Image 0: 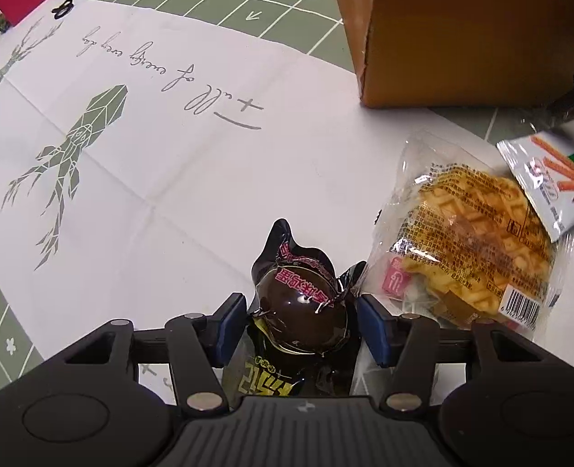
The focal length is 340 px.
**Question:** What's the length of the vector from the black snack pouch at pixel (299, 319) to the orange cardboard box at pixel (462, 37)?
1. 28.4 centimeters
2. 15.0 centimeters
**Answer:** 2. 15.0 centimeters

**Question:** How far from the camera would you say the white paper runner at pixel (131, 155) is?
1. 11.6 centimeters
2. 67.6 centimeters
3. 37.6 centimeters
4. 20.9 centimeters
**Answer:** 4. 20.9 centimeters

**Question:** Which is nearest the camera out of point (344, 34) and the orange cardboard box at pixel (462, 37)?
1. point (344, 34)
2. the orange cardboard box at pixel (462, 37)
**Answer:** 2. the orange cardboard box at pixel (462, 37)

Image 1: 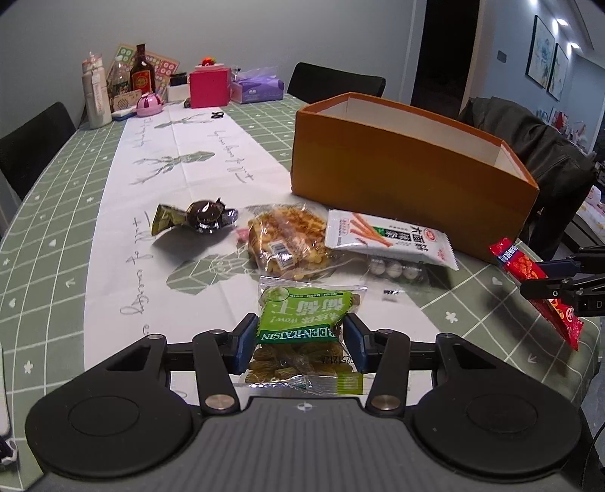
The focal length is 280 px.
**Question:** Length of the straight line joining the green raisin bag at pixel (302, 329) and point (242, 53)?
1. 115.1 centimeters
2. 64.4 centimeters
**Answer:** 1. 115.1 centimeters

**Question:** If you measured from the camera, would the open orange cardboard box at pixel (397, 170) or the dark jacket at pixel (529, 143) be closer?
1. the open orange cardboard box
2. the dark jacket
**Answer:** 1. the open orange cardboard box

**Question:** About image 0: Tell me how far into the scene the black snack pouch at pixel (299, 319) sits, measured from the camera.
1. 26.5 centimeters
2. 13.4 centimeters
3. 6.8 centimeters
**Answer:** 2. 13.4 centimeters

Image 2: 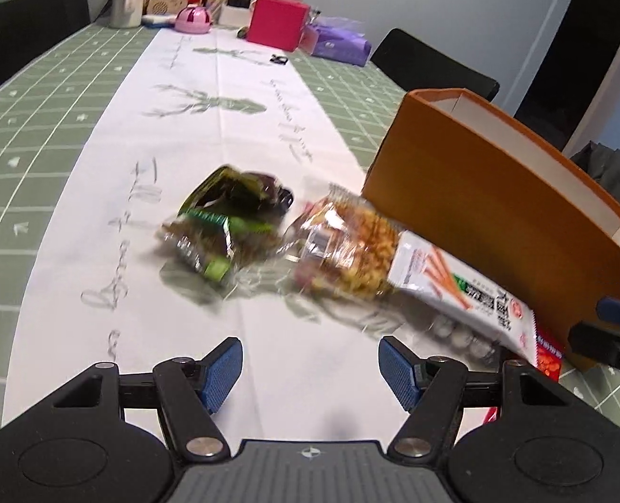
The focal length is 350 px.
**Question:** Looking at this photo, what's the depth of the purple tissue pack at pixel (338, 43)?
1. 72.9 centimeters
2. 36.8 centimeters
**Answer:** 1. 72.9 centimeters

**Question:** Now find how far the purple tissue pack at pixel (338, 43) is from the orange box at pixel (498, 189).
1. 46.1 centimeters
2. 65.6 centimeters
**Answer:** 2. 65.6 centimeters

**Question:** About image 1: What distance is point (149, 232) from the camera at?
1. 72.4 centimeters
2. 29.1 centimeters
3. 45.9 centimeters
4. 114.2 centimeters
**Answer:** 2. 29.1 centimeters

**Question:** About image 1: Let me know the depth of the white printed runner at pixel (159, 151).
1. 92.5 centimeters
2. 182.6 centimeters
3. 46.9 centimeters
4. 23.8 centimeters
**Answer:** 3. 46.9 centimeters

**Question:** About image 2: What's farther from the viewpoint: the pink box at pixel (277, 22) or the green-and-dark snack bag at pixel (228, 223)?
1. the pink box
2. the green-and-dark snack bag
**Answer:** 1. the pink box

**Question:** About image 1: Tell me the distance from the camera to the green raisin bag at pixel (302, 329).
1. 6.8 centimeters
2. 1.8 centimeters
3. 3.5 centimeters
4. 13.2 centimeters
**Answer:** 4. 13.2 centimeters

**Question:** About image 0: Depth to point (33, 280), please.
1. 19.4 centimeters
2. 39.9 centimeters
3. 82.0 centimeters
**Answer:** 1. 19.4 centimeters

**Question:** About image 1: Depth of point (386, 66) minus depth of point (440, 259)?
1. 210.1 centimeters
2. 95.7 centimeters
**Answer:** 2. 95.7 centimeters

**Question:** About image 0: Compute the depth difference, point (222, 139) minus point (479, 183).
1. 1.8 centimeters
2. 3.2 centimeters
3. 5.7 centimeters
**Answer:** 3. 5.7 centimeters

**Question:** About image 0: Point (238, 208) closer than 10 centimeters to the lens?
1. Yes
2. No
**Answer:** 2. No

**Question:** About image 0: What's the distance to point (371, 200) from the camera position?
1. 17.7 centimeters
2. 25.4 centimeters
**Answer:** 1. 17.7 centimeters

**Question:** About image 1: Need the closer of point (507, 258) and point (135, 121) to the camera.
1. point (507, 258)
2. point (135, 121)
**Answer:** 1. point (507, 258)

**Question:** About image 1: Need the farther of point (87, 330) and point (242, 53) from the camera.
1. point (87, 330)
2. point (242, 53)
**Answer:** 2. point (242, 53)

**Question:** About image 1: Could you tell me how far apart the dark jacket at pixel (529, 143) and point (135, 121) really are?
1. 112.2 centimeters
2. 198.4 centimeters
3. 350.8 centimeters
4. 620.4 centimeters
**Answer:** 1. 112.2 centimeters

